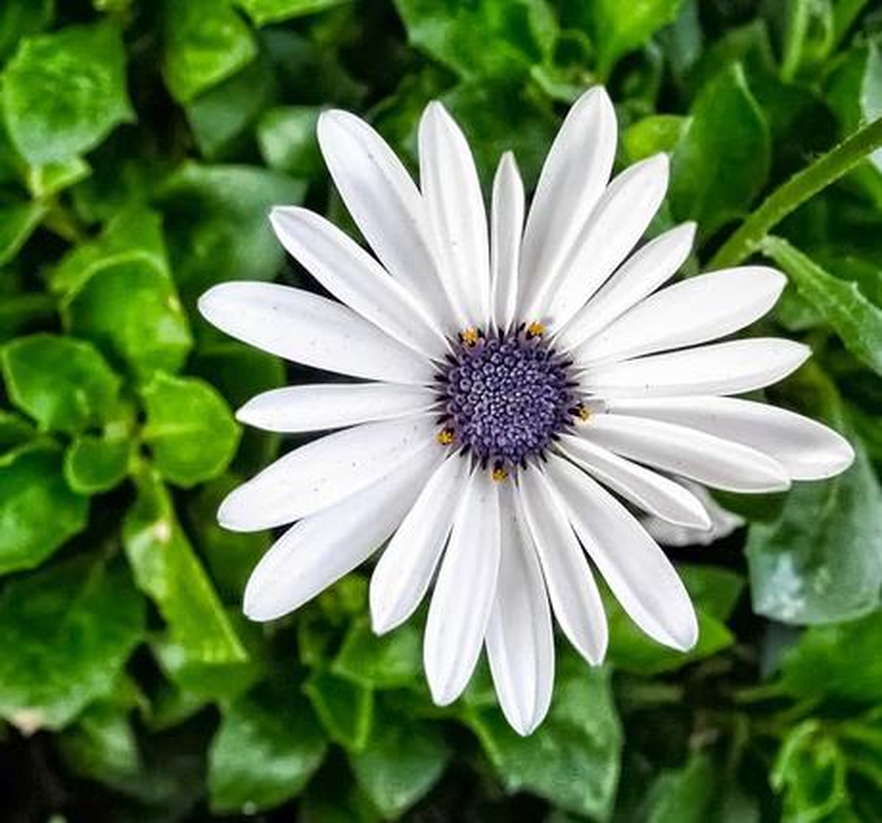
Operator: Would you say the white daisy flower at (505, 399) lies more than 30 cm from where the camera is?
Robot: No.
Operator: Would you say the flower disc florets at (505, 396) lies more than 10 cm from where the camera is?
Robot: Yes.
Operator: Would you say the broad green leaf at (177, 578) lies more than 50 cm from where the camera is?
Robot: No.
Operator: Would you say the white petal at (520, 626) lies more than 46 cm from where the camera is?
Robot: No.
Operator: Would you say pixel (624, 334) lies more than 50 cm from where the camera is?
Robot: No.
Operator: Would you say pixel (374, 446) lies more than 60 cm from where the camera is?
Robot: No.
